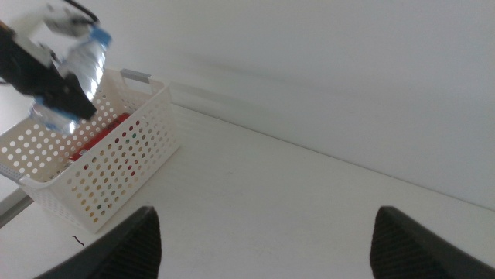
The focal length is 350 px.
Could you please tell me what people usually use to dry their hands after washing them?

A towel

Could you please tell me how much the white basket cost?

I'm sorry, but the photo doesn't show what the basket cost.

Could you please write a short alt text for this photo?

A blurry clear bottle held by a dark gripper above a white perforated basket on a pale surface.

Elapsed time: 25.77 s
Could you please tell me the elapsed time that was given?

The elapsed time given is 25.77 s.

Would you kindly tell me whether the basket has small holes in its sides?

Yes, the sides of the basket are covered in small holes.

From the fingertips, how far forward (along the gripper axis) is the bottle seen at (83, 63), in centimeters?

approximately 38.0 cm

